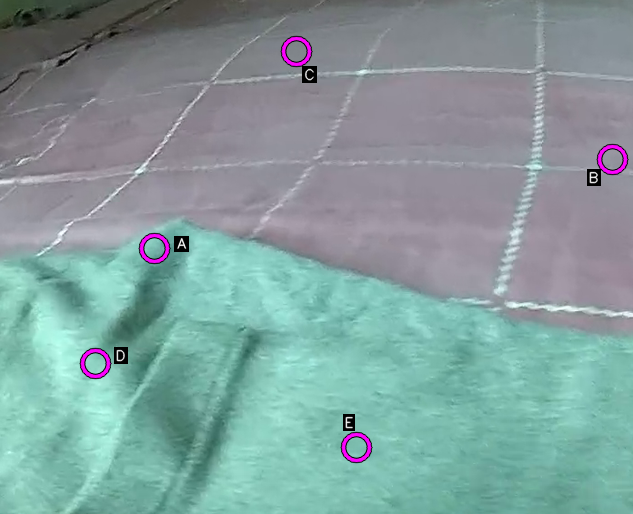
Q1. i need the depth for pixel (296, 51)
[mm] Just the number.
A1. 685

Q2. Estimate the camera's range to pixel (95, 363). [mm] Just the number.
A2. 313

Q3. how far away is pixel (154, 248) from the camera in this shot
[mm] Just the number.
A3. 376

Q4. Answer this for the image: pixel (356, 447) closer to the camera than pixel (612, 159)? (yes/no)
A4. yes

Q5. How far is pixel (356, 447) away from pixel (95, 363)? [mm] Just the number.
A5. 140

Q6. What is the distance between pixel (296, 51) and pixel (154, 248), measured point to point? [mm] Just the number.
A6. 380

